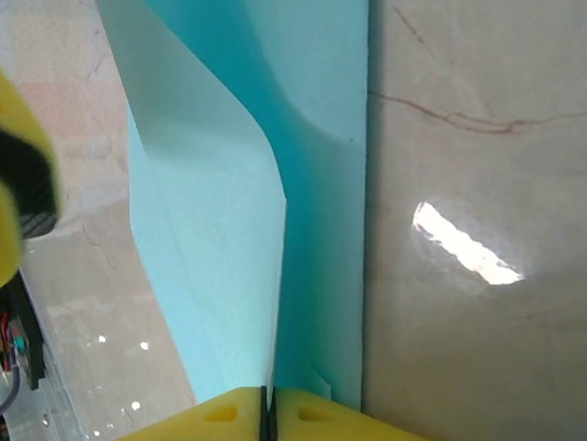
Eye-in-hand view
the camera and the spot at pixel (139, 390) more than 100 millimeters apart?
Yes.
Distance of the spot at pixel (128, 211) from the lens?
157 millimeters or so.
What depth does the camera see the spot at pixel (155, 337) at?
Close to 159 millimeters.
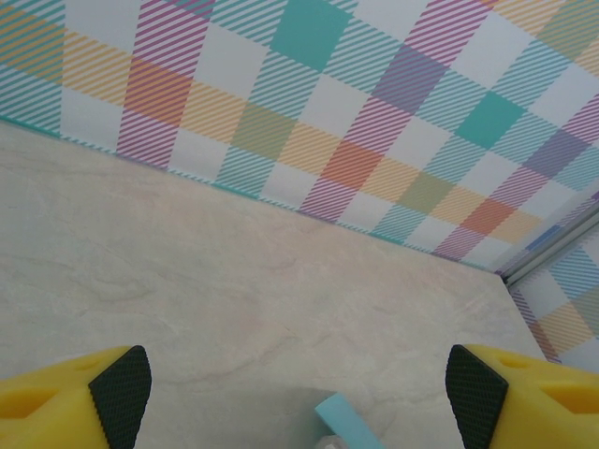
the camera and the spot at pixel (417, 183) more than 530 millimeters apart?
Yes.
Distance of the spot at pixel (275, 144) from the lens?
636 millimeters or so.
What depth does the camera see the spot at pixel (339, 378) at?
Close to 505 millimeters.
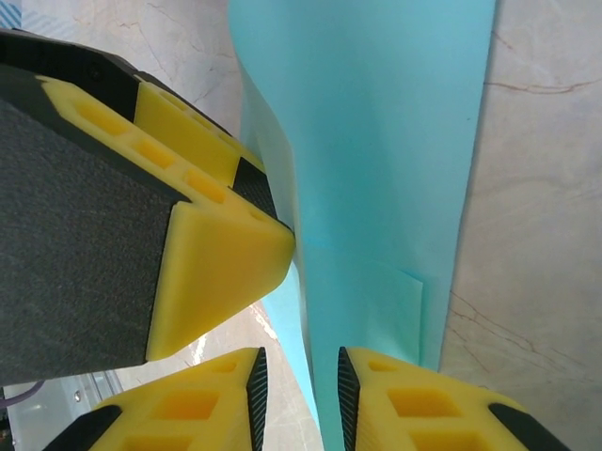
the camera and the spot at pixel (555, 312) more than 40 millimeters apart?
Yes.
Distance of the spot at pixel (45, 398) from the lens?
457 millimeters or so.
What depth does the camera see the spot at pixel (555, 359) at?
Close to 78 millimeters.
